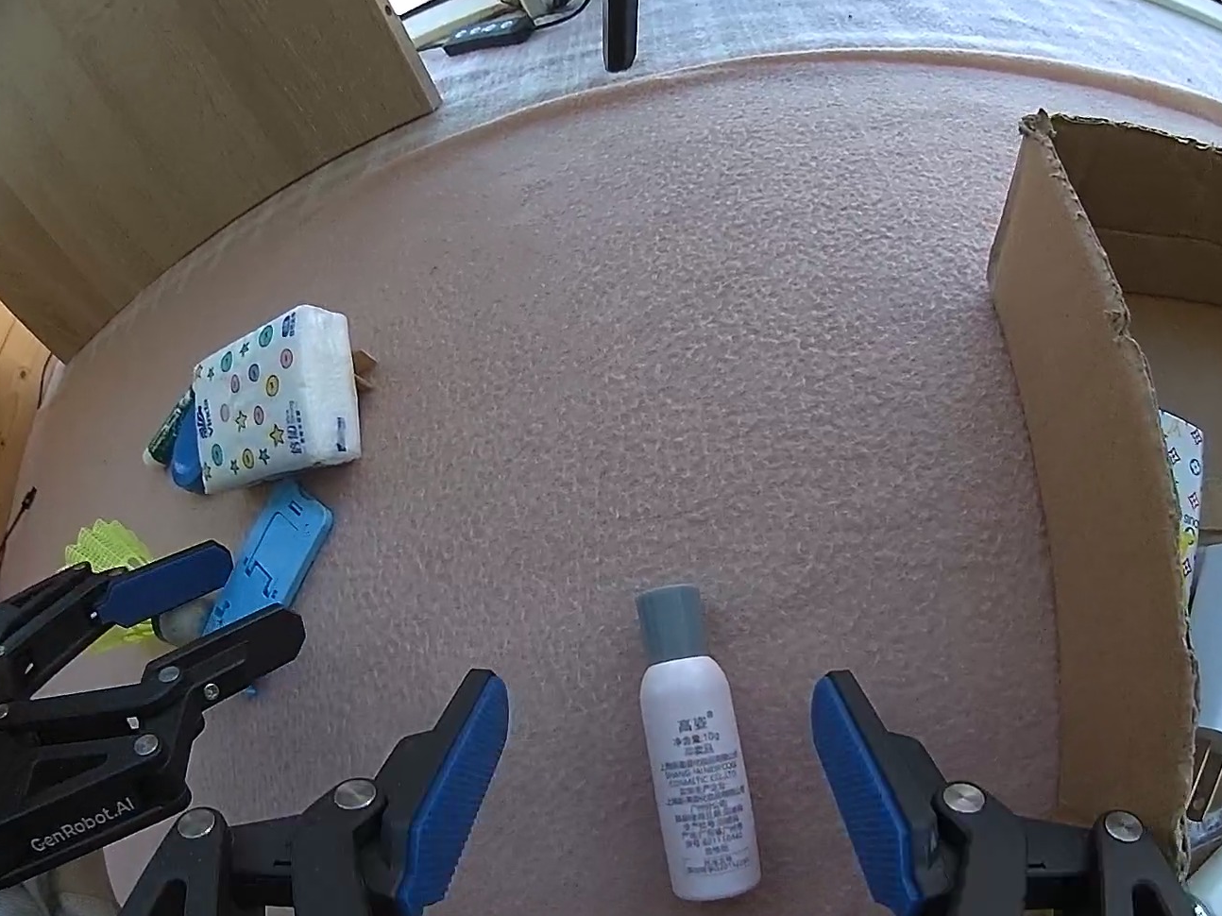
* **the grey cap width (cm):** 1.4
* **the cardboard box near (x=1090, y=403) ↔ the grey cap near (x=672, y=624) distance (cm):** 10.1
* **camera proximity the cardboard box vs the grey cap:** cardboard box
